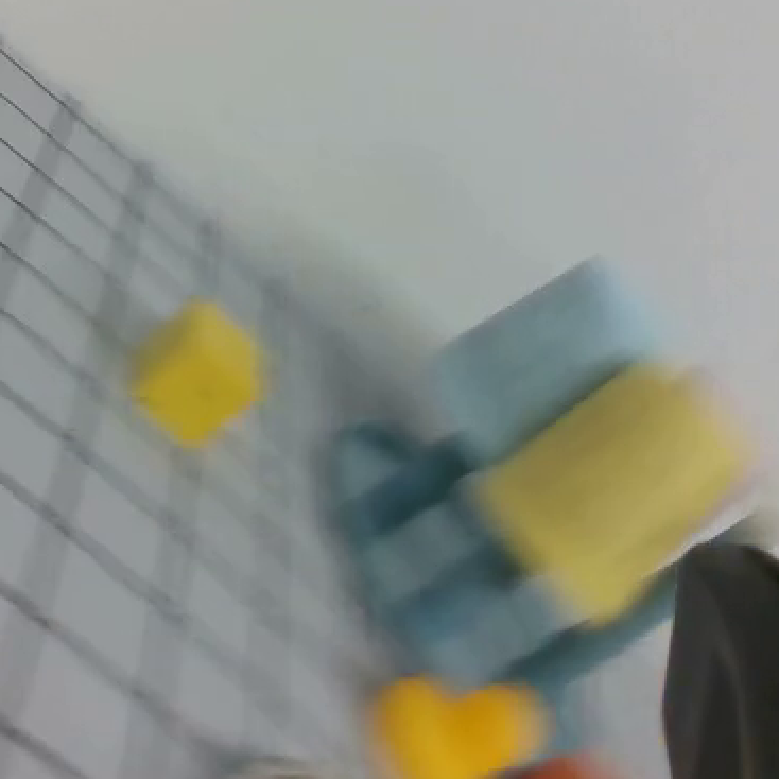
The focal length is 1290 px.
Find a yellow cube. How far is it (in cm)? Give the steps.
Pixel: (196, 370)
Edges: (153, 418), (241, 330)
Span in the image = √((241 - 153)² + (418 - 330)²) = 124 px
Real span ≈ 4.9 cm
Depth = focal length · real span / span in the image = 1290 · 4.9 / 124 = 51.0 cm
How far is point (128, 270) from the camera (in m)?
0.580
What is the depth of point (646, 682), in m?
0.777
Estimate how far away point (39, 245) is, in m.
0.529
